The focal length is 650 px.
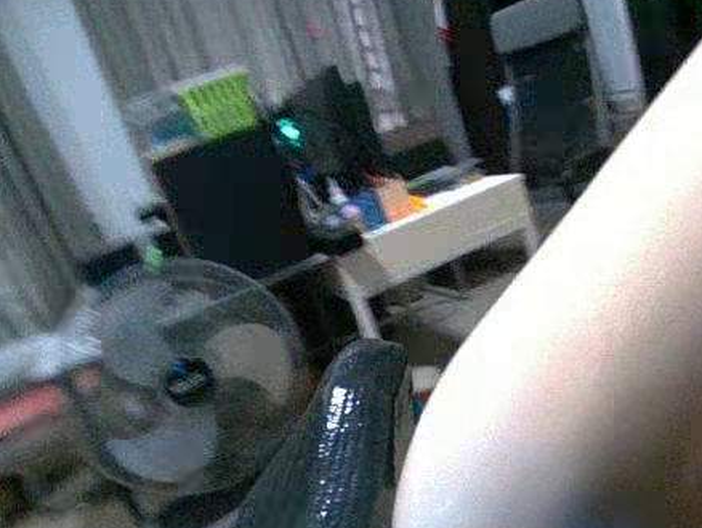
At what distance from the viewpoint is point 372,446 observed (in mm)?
63

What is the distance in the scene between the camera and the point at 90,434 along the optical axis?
1174 millimetres

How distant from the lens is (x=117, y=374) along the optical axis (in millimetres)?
1171

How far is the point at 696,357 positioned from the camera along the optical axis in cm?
6.0

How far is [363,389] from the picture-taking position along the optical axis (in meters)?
0.070

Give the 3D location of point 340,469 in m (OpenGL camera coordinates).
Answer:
(-0.001, -0.019, -0.058)

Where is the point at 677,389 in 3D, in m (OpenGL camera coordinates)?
(0.032, -0.012, -0.060)

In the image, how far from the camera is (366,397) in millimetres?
68

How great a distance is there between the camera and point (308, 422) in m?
0.072

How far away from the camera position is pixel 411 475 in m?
0.062

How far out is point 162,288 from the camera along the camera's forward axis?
1197 mm

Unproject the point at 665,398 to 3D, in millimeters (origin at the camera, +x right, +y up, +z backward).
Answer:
(31, -13, -61)
